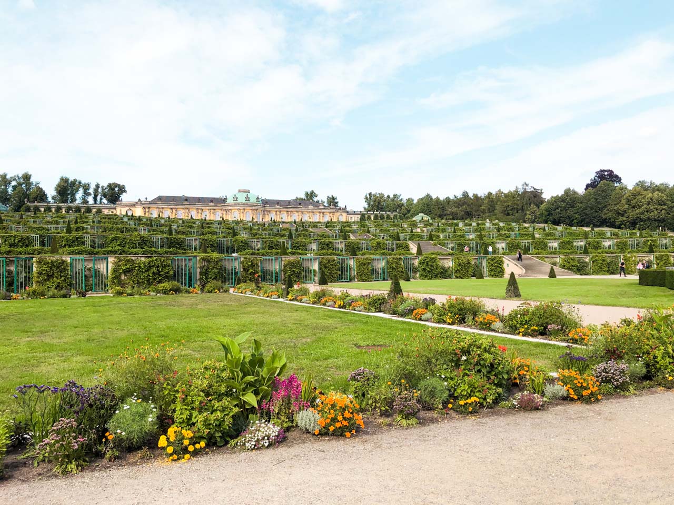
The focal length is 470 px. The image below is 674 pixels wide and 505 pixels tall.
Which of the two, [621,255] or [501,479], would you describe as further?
[621,255]

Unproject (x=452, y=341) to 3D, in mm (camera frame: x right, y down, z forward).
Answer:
(1592, 1228, 6562)

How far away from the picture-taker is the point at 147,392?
17.1 feet

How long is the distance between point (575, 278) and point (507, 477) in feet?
103

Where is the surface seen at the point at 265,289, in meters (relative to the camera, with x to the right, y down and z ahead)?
(-3.33, 1.71, 22.14)

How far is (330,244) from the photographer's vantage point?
41625mm

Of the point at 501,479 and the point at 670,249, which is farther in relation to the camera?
the point at 670,249

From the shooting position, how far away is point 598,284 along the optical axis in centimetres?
2475

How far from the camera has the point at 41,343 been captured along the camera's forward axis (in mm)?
9602

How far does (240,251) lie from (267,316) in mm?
23735

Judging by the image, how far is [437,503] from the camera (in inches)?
145

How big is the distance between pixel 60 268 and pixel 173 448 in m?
19.6

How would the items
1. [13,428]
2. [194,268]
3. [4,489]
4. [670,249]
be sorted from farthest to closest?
1. [670,249]
2. [194,268]
3. [13,428]
4. [4,489]

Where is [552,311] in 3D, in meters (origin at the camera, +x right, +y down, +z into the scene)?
(5.01, 1.38, 11.02)

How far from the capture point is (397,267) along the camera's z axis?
109 ft

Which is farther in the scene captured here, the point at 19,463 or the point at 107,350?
the point at 107,350

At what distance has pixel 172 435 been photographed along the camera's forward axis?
4684mm

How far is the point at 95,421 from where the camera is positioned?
15.7 ft

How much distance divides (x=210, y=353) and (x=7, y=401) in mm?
3412

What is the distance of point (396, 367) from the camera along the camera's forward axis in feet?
20.7

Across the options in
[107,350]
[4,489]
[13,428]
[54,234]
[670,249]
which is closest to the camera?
[4,489]

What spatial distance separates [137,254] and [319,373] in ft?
68.3

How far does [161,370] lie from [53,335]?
671cm
